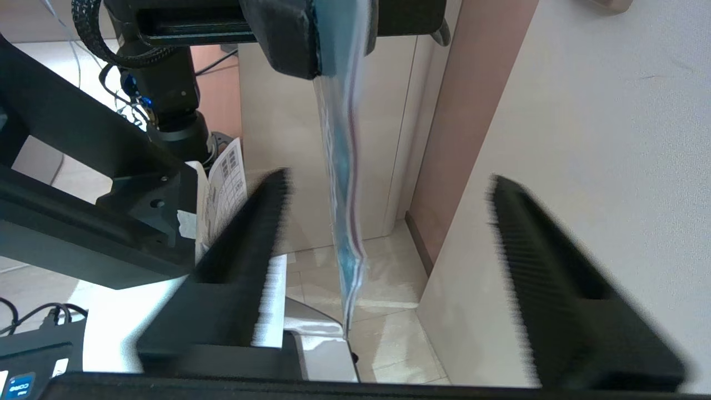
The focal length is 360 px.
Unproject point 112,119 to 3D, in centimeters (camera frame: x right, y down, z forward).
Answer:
(-15.2, -5.1, 22.1)

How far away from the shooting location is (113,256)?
0.598 ft

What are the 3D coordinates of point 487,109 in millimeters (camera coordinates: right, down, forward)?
(263, -183, 716)

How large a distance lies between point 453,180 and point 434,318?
0.35 m

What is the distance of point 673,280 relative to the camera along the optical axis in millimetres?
339

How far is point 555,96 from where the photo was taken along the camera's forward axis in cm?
41.8

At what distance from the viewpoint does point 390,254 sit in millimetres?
1171

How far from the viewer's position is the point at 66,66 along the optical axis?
1471 millimetres

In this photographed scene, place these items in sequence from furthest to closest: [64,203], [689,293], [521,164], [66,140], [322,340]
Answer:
1. [322,340]
2. [521,164]
3. [689,293]
4. [66,140]
5. [64,203]

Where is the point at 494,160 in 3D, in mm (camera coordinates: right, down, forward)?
(215, -62, 557)

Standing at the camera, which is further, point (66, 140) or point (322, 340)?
point (322, 340)

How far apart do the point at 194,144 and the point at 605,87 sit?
523 millimetres

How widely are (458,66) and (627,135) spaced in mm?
487

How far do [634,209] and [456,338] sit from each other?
55.2cm

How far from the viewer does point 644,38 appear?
0.32m

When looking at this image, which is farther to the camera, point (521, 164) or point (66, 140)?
point (521, 164)

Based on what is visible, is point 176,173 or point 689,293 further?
point 689,293

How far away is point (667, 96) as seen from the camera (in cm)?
30.9

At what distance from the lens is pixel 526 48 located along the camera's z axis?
442 mm

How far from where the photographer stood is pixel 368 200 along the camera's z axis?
43.22 inches

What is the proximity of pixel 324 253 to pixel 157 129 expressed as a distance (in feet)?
2.47

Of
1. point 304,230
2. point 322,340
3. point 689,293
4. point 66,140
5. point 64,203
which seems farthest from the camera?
point 304,230

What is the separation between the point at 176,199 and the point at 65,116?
0.07m
